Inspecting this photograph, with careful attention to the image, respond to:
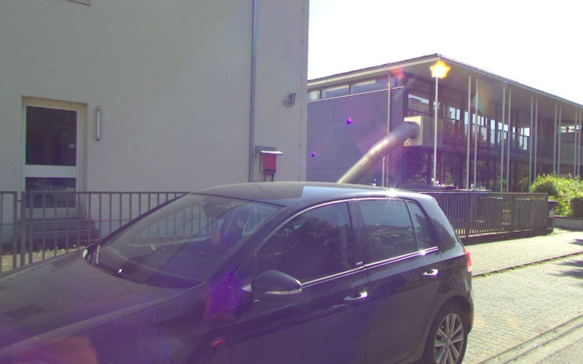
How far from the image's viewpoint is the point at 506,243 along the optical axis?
11860 millimetres

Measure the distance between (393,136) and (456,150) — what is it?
7.21 meters

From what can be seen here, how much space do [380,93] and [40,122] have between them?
53.7 feet

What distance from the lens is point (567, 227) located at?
679 inches

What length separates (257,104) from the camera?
45.0ft

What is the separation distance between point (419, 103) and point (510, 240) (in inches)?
638

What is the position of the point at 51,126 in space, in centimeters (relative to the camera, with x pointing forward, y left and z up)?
(1377, 698, 155)

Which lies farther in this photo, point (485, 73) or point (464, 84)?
point (464, 84)

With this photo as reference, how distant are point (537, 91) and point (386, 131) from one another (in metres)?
11.3

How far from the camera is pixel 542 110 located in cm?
3679

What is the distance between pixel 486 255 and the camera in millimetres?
9934

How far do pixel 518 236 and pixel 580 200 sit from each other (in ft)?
21.9

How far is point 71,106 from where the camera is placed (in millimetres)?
10528

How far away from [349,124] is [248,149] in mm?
13532

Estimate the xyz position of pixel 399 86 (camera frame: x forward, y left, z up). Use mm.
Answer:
(23902, -5244, 4461)

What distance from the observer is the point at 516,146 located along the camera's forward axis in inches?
1167

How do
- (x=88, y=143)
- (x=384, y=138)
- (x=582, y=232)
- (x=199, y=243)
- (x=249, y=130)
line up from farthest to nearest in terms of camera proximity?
(x=384, y=138) > (x=582, y=232) > (x=249, y=130) > (x=88, y=143) > (x=199, y=243)

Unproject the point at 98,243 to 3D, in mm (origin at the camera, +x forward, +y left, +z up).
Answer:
(3412, 1388, -425)

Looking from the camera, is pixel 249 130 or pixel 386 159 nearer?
pixel 249 130

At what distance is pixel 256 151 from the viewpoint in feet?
45.0

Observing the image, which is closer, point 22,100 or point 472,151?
point 22,100

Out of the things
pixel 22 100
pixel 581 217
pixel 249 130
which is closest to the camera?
pixel 22 100

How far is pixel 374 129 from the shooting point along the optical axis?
25.0 meters
